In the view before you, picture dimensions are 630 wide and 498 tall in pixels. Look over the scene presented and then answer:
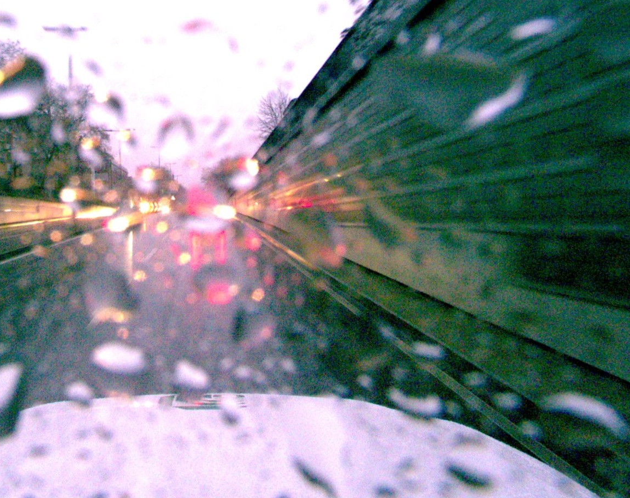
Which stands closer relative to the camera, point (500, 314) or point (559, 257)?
point (559, 257)

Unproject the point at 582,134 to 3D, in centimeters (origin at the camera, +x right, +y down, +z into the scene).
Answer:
(191, -87, 441)

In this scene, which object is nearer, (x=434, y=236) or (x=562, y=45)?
(x=562, y=45)

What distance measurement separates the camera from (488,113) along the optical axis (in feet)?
18.3

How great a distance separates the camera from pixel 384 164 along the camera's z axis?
8572mm

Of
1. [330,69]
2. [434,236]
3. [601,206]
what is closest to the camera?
[601,206]

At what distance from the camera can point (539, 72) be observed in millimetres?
4807

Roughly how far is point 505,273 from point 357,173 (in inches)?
185

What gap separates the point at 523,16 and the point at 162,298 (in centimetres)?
547

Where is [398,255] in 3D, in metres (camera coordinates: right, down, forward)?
(1.12, 0.06, 8.19)

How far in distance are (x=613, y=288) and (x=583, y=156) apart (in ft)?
3.11

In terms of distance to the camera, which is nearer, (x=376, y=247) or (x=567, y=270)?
(x=567, y=270)

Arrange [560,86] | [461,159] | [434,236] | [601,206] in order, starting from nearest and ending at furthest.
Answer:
[601,206] < [560,86] < [461,159] < [434,236]

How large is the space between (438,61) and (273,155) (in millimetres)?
14620

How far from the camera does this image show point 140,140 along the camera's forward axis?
36497mm

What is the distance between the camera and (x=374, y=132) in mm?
8808

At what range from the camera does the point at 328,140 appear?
11.9 meters

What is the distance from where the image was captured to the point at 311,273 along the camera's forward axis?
33.5ft

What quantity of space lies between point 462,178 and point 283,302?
3.02 meters

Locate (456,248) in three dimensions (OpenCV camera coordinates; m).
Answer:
(1.48, -0.04, 6.42)

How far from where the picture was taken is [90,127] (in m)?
64.6

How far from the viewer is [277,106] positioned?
69.1 metres

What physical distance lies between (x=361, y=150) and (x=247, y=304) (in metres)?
3.60
